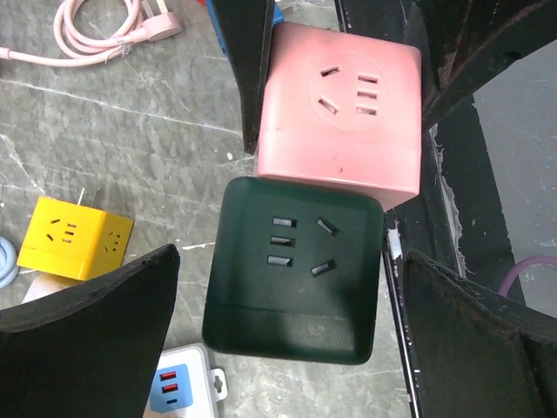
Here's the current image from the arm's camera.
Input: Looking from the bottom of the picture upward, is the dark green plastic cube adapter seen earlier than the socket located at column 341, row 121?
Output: yes
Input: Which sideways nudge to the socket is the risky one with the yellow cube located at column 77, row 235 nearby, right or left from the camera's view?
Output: left
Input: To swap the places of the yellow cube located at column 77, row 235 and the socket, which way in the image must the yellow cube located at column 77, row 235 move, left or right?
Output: right
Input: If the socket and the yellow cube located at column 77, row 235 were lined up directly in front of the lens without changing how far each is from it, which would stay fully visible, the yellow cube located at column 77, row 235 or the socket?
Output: the socket
